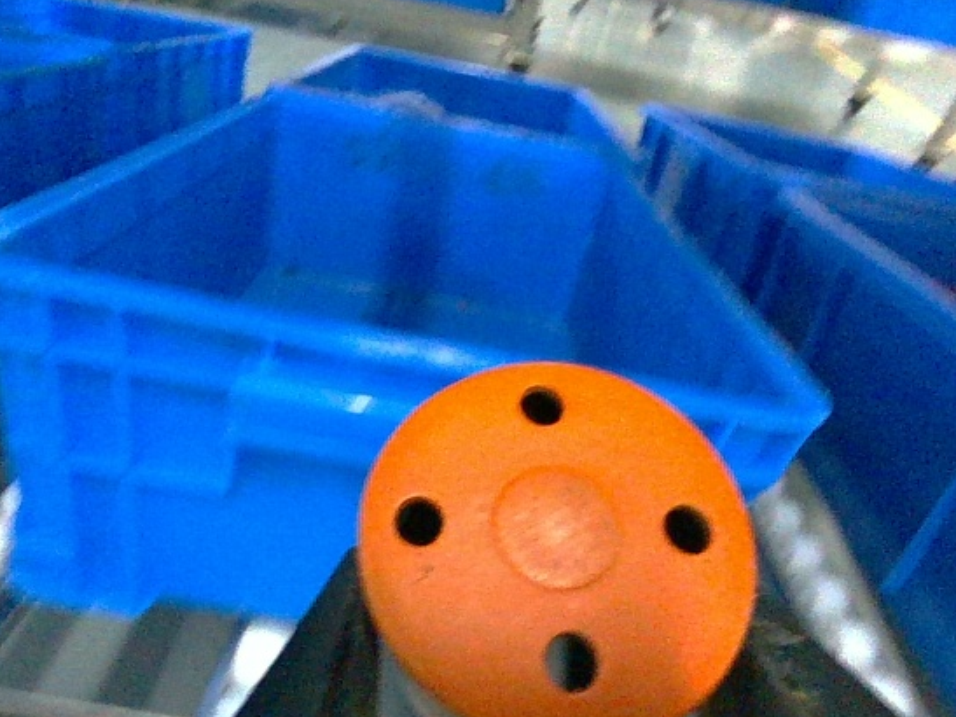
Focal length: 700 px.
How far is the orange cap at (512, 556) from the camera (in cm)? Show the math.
Real span ≈ 4.0 cm
Endpoints: (360, 556), (754, 556)
Span in pixels = 754 − 360 = 394 px
Depth = focal length × real span / span in pixels = 700 × 4.0 / 394 = 7.1 cm
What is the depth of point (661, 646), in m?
0.066
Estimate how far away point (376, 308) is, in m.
0.631
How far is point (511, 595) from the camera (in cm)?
6.7
